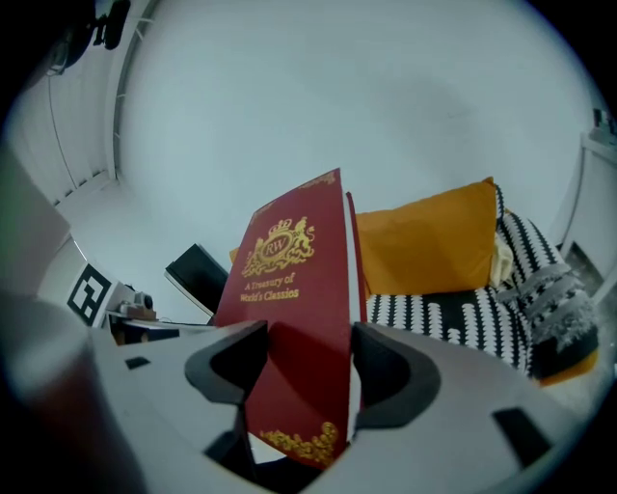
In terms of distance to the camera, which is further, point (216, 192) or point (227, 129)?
point (216, 192)

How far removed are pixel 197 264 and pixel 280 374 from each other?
1.534 meters

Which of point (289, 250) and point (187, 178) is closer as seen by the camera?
point (289, 250)

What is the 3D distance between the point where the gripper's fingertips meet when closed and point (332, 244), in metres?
0.065

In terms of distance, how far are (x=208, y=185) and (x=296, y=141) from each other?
0.603 m

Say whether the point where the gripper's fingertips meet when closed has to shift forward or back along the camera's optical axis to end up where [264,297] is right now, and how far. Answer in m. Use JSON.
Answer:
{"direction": "forward", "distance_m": 0.023}

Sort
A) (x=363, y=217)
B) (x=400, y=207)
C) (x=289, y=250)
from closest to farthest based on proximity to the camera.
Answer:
(x=289, y=250) → (x=400, y=207) → (x=363, y=217)

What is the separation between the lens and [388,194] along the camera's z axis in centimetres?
49.7

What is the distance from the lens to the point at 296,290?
0.119 meters

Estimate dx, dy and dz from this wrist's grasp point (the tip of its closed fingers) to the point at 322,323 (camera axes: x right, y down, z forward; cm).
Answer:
(1.6, 0.2, -0.6)

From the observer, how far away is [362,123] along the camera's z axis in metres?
0.369

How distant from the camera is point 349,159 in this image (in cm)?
46.3

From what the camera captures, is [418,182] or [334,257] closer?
[334,257]

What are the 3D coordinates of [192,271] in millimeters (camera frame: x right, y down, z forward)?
(-1111, 209, 1150)

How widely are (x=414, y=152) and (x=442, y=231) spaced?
0.275m

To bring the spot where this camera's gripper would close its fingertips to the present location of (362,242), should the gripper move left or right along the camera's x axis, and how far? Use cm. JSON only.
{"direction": "right", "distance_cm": 19.1}

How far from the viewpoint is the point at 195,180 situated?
71.7 cm

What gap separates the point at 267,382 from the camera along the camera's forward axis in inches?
3.99

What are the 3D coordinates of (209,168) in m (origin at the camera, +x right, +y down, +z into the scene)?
(-0.541, -0.439, 0.636)

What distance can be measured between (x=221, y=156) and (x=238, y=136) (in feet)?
0.506

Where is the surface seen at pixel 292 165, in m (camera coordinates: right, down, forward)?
(-0.069, -0.339, 0.537)

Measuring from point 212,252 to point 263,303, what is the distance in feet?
4.674

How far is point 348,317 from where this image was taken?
0.314 feet

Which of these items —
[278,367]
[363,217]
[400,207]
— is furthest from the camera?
[363,217]

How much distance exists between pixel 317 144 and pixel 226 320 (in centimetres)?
57.1

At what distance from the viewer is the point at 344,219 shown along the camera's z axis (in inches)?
5.15

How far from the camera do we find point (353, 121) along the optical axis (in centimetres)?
37.3
